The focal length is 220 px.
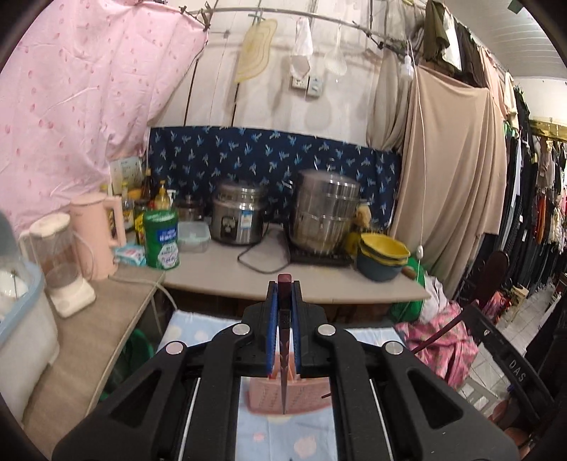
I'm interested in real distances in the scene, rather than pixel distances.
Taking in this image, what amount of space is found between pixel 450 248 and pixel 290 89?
1.380 m

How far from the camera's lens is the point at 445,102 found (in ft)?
2.811

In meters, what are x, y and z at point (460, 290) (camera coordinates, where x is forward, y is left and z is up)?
(1.003, -1.115, -0.386)

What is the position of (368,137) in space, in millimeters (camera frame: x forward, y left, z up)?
(1189, -521, 568)

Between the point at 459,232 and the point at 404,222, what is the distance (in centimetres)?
40.9

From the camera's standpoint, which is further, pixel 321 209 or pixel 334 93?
pixel 334 93

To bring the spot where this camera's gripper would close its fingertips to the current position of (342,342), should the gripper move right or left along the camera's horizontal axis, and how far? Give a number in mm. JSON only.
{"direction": "right", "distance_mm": 20}

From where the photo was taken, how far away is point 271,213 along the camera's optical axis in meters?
1.224

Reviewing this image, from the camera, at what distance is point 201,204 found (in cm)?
106.0

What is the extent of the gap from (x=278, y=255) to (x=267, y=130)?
0.624 m

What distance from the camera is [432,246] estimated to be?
1183 millimetres

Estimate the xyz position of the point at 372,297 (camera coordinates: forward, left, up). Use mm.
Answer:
(728, -325, -249)

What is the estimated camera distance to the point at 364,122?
46.05 inches

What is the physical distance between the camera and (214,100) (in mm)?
1032

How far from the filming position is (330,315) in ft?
2.929

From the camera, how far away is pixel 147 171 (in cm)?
88.4

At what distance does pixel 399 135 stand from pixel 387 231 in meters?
0.574

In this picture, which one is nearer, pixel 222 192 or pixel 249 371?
pixel 249 371

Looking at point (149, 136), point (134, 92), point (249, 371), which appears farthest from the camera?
point (149, 136)

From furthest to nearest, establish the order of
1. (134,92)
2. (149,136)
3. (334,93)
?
(334,93)
(149,136)
(134,92)

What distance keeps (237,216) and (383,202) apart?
0.780 metres

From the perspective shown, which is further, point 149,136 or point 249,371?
point 149,136

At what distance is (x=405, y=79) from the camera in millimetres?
767

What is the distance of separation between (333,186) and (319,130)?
1.843 ft

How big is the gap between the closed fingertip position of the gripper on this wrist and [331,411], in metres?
0.404

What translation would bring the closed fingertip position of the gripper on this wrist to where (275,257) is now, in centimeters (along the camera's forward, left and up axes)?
(77.2, 3.5, -8.1)

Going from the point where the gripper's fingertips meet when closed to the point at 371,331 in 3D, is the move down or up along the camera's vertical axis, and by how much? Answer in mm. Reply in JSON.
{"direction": "down", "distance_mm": 280}
